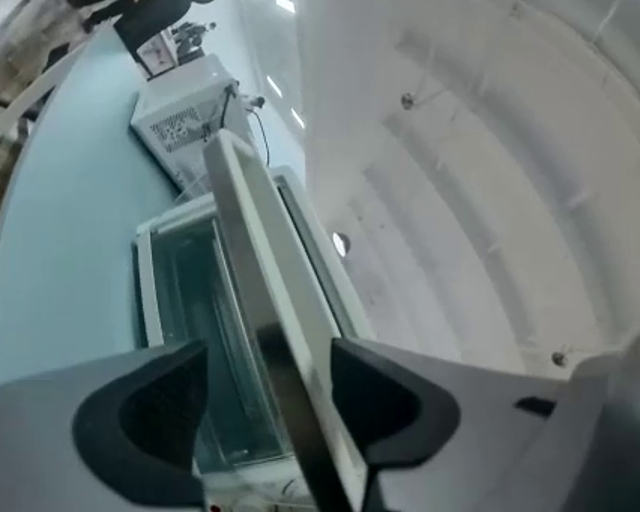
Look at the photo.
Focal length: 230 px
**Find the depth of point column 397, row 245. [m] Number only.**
5.07

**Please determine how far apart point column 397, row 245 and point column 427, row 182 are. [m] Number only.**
1.76

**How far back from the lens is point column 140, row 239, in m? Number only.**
0.26

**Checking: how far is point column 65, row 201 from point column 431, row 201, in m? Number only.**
4.26

